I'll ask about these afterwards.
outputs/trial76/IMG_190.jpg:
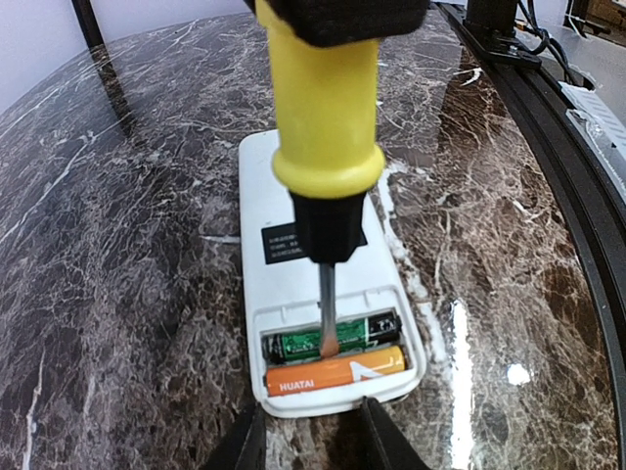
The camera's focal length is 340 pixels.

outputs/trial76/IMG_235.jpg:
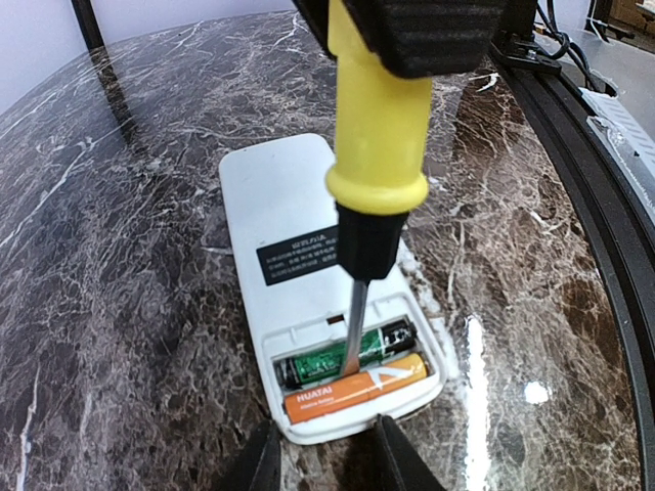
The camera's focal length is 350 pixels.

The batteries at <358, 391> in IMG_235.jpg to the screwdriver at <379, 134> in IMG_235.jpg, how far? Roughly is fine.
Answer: 7 centimetres or so.
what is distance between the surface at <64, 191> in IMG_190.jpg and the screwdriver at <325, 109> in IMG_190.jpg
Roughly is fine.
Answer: Roughly 23 centimetres.
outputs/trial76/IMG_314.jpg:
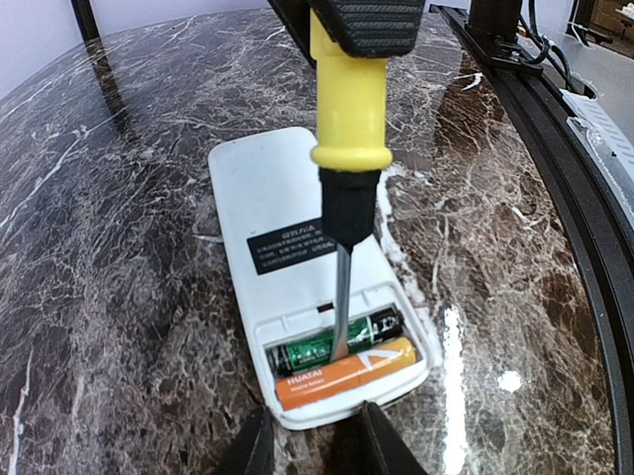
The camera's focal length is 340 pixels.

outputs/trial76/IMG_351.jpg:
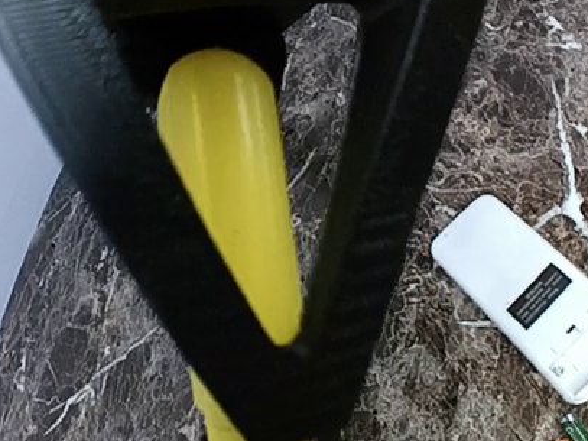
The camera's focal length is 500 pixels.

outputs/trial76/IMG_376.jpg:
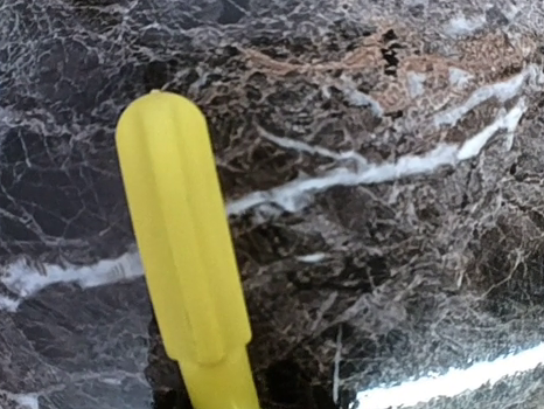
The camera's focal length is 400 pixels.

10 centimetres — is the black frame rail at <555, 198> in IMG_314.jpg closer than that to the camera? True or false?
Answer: False
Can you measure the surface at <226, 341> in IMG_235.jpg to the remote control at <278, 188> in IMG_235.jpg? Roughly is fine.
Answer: Approximately 6 centimetres.
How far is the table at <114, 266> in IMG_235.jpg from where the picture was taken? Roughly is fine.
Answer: I'd estimate 15 centimetres.
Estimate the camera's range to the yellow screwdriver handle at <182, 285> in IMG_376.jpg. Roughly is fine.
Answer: About 7 centimetres.
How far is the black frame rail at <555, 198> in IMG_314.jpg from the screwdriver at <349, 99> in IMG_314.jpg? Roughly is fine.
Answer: Around 16 centimetres, point to point.
